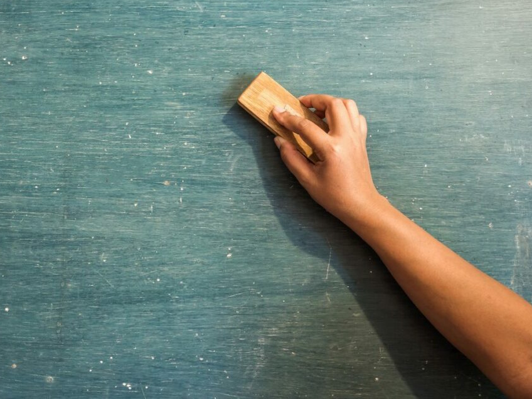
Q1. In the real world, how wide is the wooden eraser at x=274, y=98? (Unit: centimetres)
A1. 4.8 cm.

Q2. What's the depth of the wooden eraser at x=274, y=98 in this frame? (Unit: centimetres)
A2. 75.6 cm.

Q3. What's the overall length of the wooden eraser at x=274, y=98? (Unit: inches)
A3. 4.6 in.

